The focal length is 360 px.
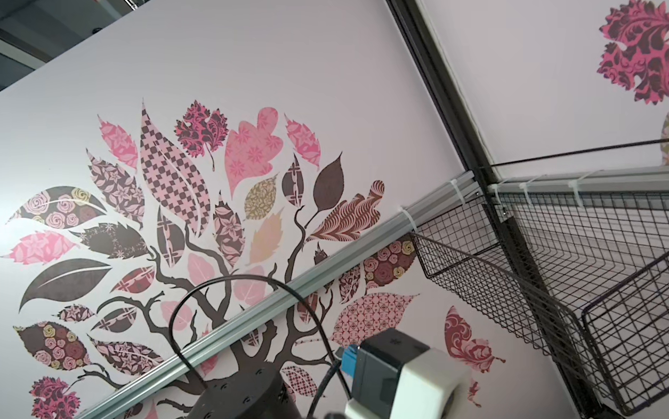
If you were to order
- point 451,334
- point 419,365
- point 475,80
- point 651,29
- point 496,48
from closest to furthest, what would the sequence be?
point 419,365
point 651,29
point 496,48
point 475,80
point 451,334

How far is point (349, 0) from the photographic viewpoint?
0.612 m

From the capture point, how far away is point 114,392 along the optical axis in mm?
599

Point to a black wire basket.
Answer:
(654,281)

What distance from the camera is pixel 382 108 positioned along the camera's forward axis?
2.050 ft

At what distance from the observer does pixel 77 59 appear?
0.574 metres

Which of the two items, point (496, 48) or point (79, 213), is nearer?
point (496, 48)

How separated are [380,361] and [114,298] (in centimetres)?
59.0

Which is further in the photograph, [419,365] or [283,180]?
[283,180]

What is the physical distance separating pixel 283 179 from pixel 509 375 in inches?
21.38

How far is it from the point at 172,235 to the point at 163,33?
30.4 centimetres

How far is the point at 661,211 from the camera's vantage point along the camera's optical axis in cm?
36.3

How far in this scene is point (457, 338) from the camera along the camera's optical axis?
660 millimetres

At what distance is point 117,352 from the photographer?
1.959 feet

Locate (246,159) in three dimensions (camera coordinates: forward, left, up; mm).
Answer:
(606, 149, 77)

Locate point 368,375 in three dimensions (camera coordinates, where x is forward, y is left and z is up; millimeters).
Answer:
(169, -16, -75)

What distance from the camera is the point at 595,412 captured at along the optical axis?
2.134ft

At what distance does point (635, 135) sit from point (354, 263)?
38.3cm
